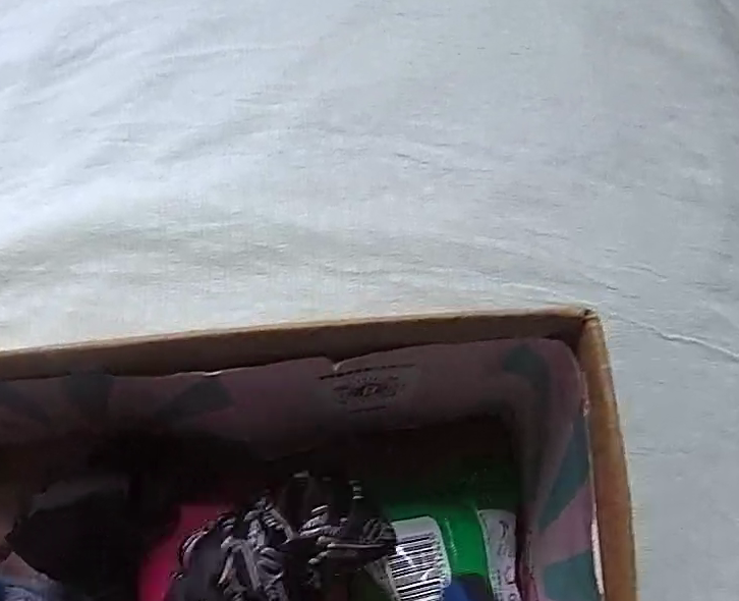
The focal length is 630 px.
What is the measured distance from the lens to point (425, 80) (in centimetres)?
28.4

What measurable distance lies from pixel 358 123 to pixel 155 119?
3.82 inches

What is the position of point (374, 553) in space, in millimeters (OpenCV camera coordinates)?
(3, 70, 165)

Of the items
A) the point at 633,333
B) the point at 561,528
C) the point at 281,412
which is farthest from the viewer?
the point at 633,333

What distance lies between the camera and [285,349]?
0.500 ft

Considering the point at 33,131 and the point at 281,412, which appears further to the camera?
the point at 33,131

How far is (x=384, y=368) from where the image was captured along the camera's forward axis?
0.541ft

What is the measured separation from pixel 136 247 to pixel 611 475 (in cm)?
21.1

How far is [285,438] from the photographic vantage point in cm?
20.2

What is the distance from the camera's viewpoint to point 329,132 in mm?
276

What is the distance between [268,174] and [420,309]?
89 millimetres

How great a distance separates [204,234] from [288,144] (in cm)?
5.6

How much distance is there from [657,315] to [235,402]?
0.576ft

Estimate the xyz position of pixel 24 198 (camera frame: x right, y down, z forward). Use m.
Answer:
(-0.165, -0.056, 0.273)

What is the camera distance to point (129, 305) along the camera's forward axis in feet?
0.826

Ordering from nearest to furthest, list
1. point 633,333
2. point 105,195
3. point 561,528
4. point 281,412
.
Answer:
point 561,528, point 281,412, point 633,333, point 105,195

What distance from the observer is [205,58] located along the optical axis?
0.295 meters

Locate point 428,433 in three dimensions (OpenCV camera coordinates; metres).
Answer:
(0.021, 0.045, 0.212)

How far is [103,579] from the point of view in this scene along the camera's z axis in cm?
17.5

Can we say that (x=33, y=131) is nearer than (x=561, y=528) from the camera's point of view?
No

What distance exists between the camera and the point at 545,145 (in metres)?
0.271

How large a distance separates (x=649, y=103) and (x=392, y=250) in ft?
0.517

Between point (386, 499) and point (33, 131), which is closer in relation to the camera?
point (386, 499)
